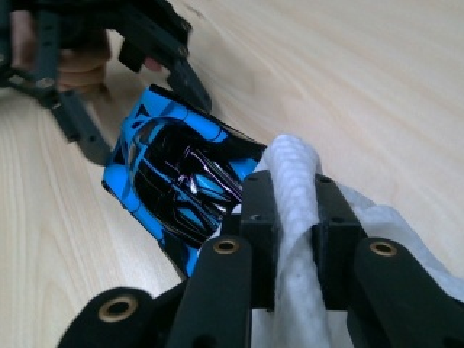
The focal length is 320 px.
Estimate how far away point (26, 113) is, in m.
0.28
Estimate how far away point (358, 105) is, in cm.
20.6
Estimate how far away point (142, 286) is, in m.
0.16
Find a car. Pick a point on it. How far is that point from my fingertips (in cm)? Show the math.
Where the fingertips would meet: at (279, 192), depth: about 11.2 cm
Car: at (183, 160), depth: about 15.7 cm
Ahead = object depth - fingertip depth = 15.7 - 11.2 = 4.5 cm
Right of the fingertips: about -4.4 cm
Down from the fingertips: about -1.3 cm
Distance = sqrt(ahead^2 + right^2 + down^2) = sqrt(4.5^2 + (-4.4)^2 + (-1.3)^2) = 6.4 cm
